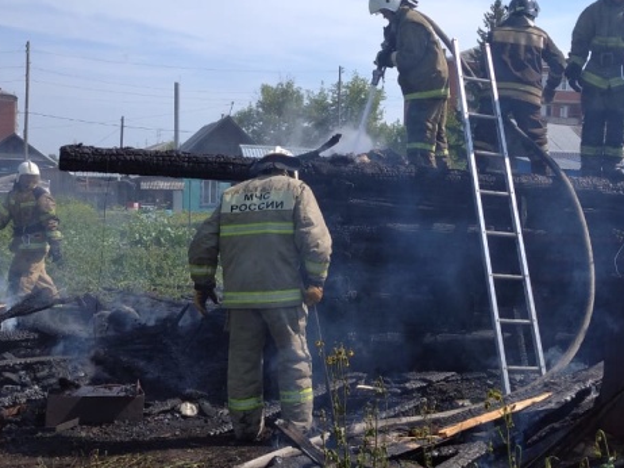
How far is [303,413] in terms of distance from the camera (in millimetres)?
6028

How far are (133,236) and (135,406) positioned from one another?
528 inches

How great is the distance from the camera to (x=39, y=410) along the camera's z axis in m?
7.01

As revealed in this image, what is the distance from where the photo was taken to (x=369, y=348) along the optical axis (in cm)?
822

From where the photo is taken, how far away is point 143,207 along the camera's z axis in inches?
1653

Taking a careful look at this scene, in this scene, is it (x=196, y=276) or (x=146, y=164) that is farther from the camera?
(x=146, y=164)

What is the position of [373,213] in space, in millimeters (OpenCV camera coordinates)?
(601, -204, 8285)

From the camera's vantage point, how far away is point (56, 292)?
36.0 feet

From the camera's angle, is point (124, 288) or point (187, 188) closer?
point (124, 288)

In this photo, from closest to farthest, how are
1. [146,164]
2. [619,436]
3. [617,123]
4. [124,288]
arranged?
[619,436], [146,164], [617,123], [124,288]

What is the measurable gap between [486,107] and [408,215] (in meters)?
1.93

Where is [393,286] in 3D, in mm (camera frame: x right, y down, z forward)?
(810, 514, 8387)

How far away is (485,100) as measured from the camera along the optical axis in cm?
942

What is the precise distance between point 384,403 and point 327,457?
3.61 metres

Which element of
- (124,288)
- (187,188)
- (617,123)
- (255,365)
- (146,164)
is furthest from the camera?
(187,188)

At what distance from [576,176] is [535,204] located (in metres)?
0.91

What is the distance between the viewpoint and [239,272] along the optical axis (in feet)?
20.0

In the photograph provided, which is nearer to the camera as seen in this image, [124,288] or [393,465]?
[393,465]

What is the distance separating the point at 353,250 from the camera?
820 centimetres

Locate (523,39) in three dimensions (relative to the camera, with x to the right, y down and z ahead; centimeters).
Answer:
(235, -215, 934)

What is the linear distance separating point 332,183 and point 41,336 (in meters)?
3.55

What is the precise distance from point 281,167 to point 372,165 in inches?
78.5

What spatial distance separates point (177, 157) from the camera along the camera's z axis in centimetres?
776
